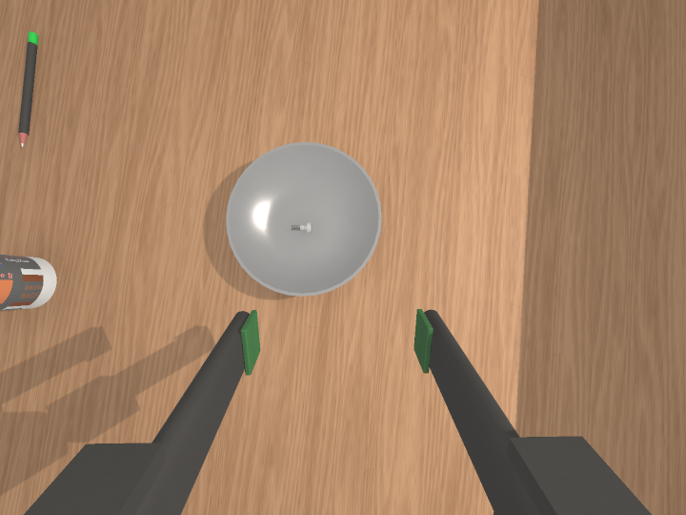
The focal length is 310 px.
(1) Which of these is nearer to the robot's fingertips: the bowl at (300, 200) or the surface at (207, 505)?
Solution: The bowl.
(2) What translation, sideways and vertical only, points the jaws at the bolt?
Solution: Left 0.037 metres, then up 0.012 metres.
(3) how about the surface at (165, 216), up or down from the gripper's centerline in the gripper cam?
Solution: Up.
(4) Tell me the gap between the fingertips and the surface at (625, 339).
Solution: 0.343 metres.
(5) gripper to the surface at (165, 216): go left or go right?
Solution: Left.
